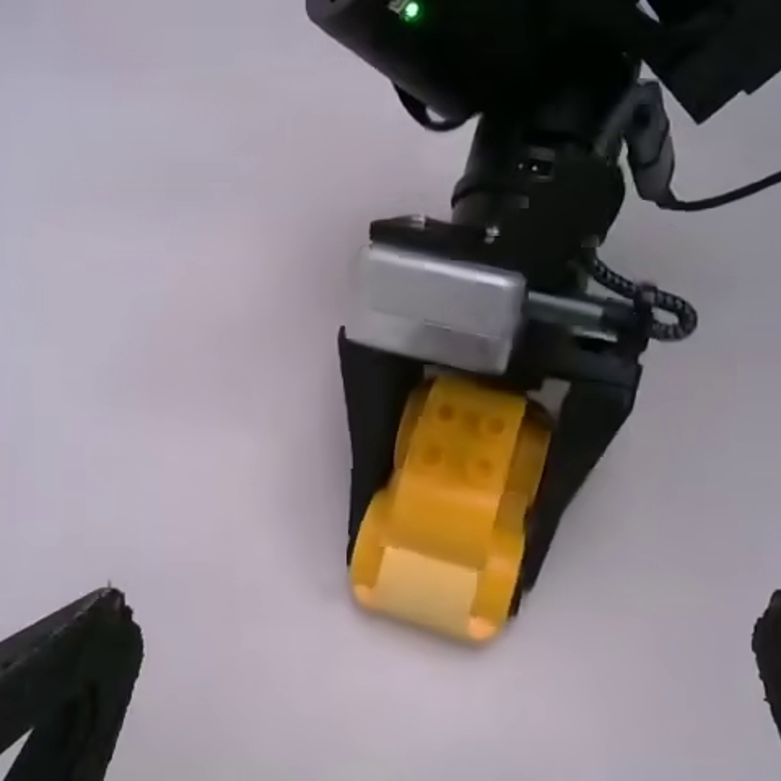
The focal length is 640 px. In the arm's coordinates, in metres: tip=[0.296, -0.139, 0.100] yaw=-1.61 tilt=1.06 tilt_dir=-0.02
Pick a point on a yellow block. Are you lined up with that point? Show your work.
Yellow block: at (441, 544)
Spot straight below the gripper: (450, 740)
Offset right in the picture ≈ -0.002 m
Offset up in the picture ≈ 0.054 m
Picture right, in the arm's axes = (cos(yaw), sin(yaw)) = (cos(-1.61), sin(-1.61)) = (-0.039, -0.999)
Picture up, in the arm's axes = (-sin(yaw), cos(yaw)) = (0.999, -0.039)
Move = offset right · picture right + offset up · picture up = -0.002 · (-0.039, -0.999) + 0.054 · (0.999, -0.039) = (0.054, 0.000) m
Target = tip + move = (0.296, -0.139) + (0.054, 0.000) = (0.350, -0.139) m
Length of the move = √(0.054² + 0.000²) = 0.054 m
Lined up (within 0.02 m)? 0.054 ≥ 0.02, so no
